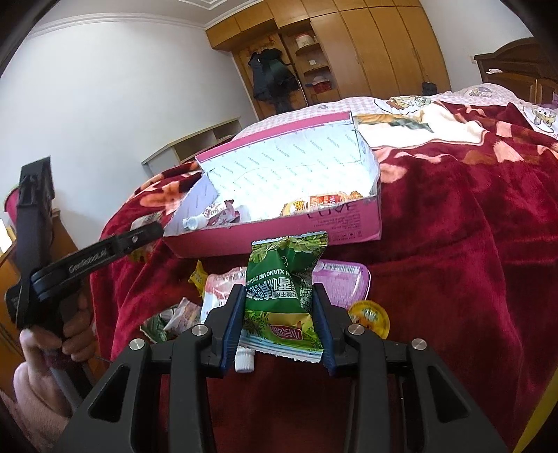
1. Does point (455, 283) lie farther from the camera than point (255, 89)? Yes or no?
No.
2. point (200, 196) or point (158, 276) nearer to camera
Point (158, 276).
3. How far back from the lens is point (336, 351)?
6.9 cm.
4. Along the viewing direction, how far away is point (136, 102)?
130.1 cm.
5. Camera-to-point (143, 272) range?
29.4 cm.
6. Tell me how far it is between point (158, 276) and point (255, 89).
351.3 cm.
